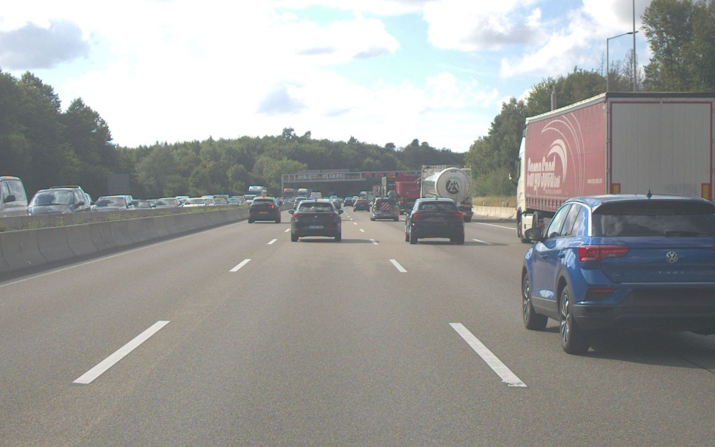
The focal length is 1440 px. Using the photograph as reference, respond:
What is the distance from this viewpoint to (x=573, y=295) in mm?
14176

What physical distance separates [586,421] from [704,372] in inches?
120

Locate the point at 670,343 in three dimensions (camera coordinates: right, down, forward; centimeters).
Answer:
(262, 100, 1210)

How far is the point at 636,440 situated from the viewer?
919 centimetres

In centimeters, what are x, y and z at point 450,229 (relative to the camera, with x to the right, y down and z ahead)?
(294, 18, 4546)

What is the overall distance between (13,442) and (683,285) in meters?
5.82

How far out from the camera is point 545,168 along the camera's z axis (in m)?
46.3

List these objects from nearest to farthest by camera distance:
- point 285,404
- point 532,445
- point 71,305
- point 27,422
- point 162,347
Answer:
point 532,445
point 27,422
point 285,404
point 162,347
point 71,305

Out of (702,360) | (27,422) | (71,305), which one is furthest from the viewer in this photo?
(71,305)

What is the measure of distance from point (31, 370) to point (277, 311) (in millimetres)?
6814

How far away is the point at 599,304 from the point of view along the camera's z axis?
12.8 meters

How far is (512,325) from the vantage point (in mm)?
17209

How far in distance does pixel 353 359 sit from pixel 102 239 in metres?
25.7

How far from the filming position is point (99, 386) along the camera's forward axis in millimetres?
11638

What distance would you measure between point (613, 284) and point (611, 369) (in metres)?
0.80

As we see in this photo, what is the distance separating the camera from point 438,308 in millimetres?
19559

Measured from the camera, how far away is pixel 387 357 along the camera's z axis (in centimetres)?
1382

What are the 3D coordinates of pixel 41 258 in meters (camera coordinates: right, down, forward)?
(-6.58, 0.73, 30.03)

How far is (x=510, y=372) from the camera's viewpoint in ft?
41.3

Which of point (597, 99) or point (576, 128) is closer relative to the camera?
point (597, 99)

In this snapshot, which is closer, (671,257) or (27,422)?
(27,422)

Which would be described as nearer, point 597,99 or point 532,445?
point 532,445

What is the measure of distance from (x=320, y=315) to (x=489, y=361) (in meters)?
5.46
